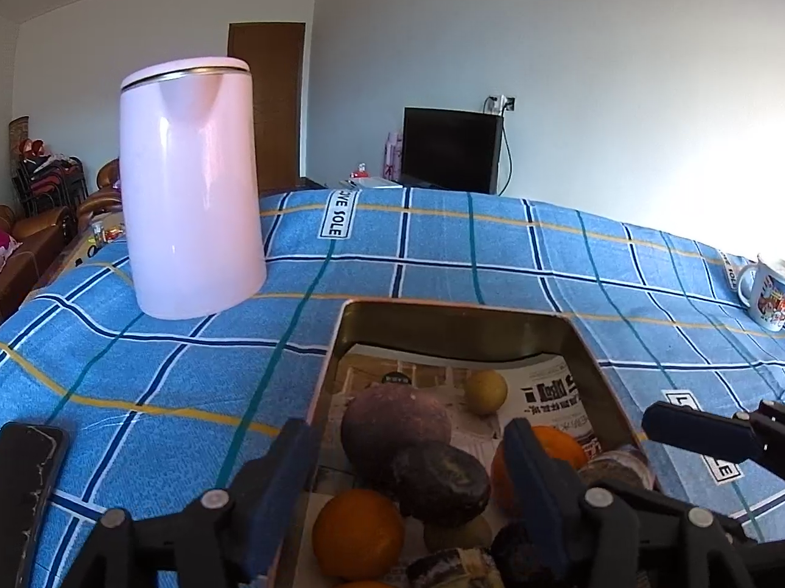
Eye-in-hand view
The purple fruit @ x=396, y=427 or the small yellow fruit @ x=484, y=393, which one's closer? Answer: It looks like the purple fruit is nearer.
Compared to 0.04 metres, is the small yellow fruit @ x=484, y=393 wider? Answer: No
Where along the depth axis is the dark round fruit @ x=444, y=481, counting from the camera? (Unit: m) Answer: I'd say 0.122 metres.
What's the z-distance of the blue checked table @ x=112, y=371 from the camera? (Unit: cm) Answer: Estimated at 21.1 centimetres.
